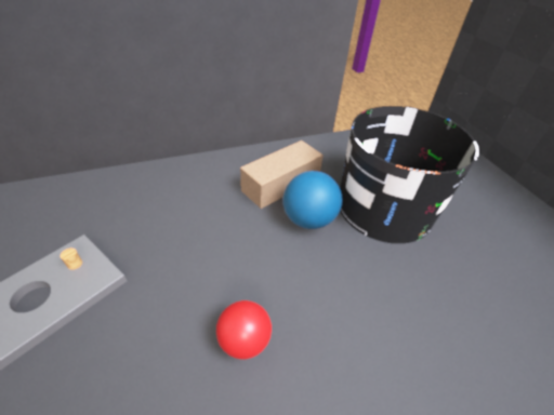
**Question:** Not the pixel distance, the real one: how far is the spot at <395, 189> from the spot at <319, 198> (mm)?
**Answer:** Approximately 70 millimetres.

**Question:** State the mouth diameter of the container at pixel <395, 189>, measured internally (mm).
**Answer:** Approximately 117 millimetres.

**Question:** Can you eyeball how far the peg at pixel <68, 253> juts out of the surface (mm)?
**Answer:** Approximately 15 millimetres.

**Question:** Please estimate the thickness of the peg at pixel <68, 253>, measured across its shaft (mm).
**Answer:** Approximately 13 millimetres.

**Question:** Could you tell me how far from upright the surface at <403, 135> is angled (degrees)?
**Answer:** Approximately 2 degrees.

